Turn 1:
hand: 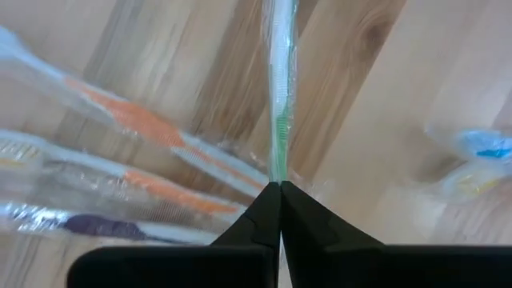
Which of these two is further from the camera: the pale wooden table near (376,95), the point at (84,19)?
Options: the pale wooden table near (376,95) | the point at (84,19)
the pale wooden table near (376,95)
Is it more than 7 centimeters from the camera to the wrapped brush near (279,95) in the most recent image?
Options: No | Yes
Yes
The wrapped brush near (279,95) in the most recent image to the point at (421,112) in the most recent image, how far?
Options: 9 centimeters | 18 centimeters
9 centimeters
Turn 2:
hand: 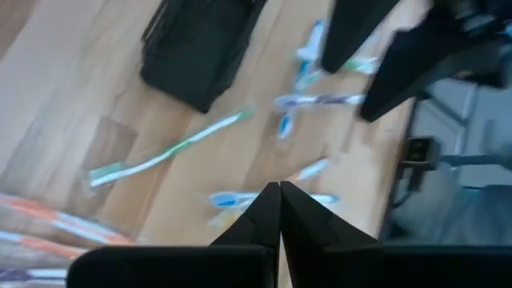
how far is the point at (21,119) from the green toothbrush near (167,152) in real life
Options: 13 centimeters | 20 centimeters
13 centimeters
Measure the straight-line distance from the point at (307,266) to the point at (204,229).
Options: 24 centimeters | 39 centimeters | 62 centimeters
24 centimeters
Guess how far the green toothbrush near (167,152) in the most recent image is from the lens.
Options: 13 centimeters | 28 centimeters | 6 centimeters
28 centimeters
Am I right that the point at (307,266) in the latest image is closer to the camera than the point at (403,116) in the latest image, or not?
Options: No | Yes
Yes
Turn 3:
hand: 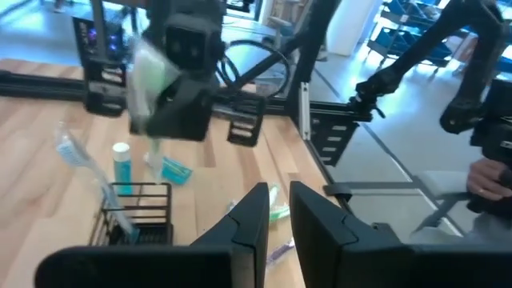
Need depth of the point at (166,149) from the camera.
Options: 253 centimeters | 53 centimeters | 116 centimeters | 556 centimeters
53 centimeters
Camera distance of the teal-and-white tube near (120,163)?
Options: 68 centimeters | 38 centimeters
38 centimeters
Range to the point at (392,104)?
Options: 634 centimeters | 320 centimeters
320 centimeters
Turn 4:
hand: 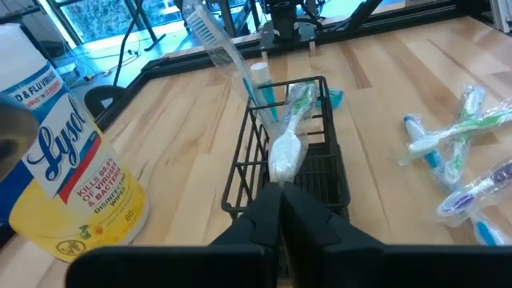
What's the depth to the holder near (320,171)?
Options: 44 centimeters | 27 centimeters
27 centimeters
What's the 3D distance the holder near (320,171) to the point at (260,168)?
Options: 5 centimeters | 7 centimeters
7 centimeters
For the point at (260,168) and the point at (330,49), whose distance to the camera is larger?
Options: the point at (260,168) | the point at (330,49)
the point at (330,49)
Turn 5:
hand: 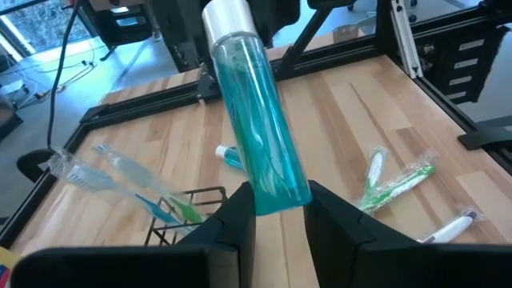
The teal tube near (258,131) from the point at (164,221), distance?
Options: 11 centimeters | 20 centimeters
20 centimeters
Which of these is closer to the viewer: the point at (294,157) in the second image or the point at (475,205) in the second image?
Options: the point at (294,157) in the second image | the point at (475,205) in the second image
the point at (294,157) in the second image
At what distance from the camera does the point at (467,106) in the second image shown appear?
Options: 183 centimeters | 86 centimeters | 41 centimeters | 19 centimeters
183 centimeters
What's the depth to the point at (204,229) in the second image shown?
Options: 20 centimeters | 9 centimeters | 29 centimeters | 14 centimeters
29 centimeters
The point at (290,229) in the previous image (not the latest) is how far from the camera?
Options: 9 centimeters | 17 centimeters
9 centimeters
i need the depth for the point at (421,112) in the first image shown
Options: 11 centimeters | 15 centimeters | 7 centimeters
15 centimeters
